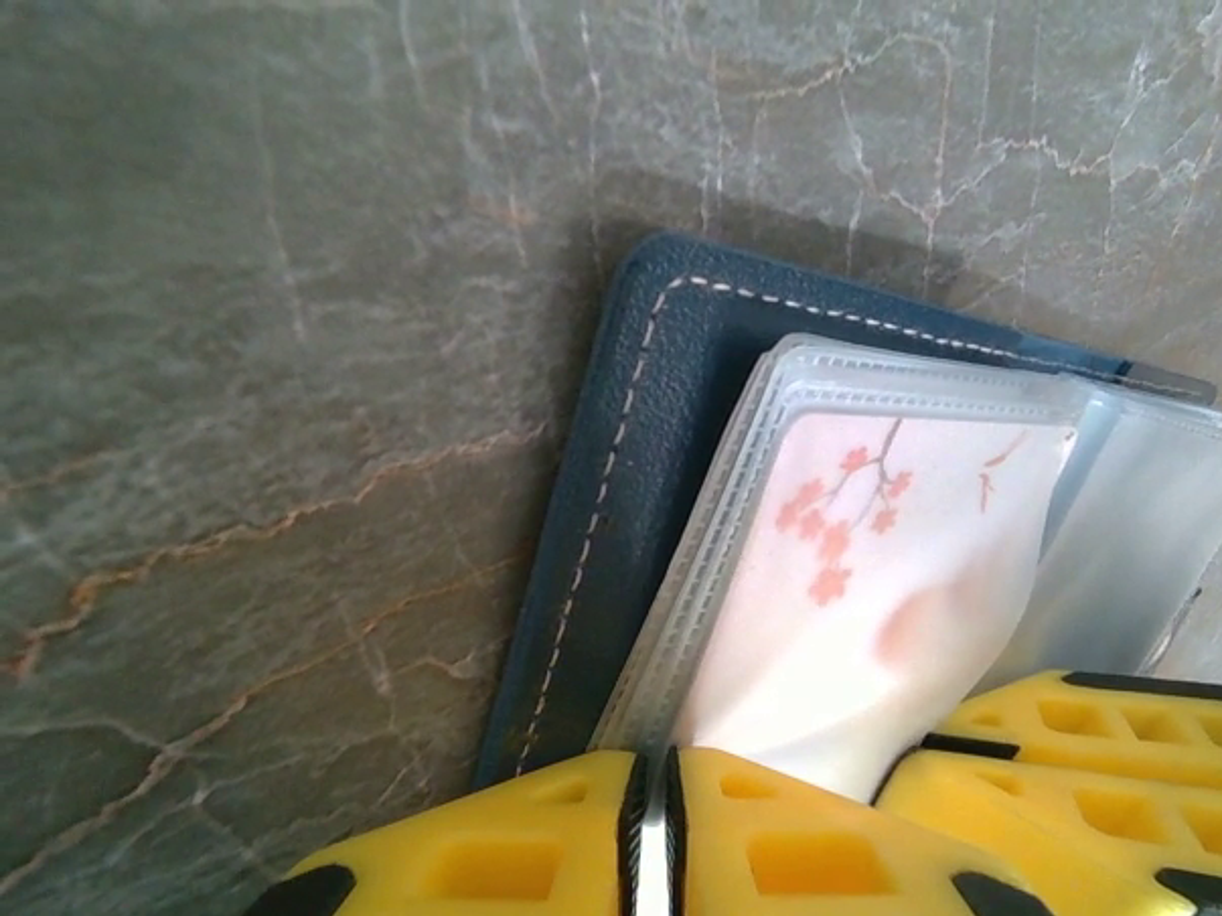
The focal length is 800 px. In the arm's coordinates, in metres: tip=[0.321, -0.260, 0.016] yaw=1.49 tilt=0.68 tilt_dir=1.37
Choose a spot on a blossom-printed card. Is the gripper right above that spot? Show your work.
Blossom-printed card: at (876, 592)
Going straight down, the gripper lands at: (619, 753)
Offset right in the picture ≈ 0.031 m
Offset up in the picture ≈ 0.018 m
Picture right, in the arm's axes = (cos(yaw), sin(yaw)) = (cos(1.49), sin(1.49)) = (0.081, 0.997)
Picture up, in the arm's axes = (-sin(yaw), cos(yaw)) = (-0.997, 0.081)
Move = offset right × picture right + offset up × picture up = 0.031 × (0.081, 0.997) + 0.018 × (-0.997, 0.081) = (-0.015, 0.032) m
Goal = tip + move = (0.321, -0.260) + (-0.015, 0.032) = (0.306, -0.228) m
Distance to move = √((-0.015)² + 0.032²) = 0.035 m
Lined up (within 0.02 m)? 0.035 ≥ 0.02, so no
